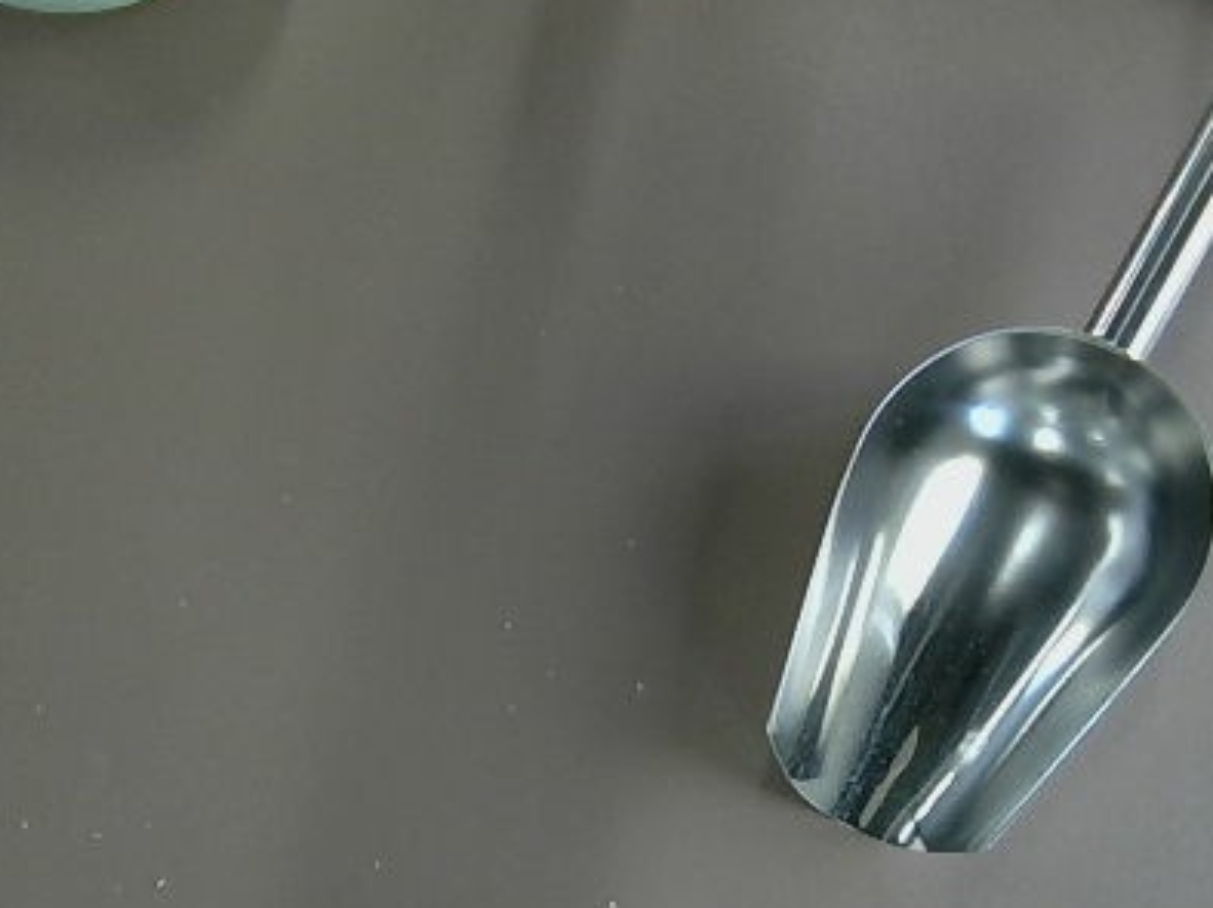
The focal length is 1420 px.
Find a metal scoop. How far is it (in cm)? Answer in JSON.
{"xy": [1017, 540], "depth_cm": 39.2}
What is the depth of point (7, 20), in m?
0.443
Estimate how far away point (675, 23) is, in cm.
43.2
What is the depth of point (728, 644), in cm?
41.8
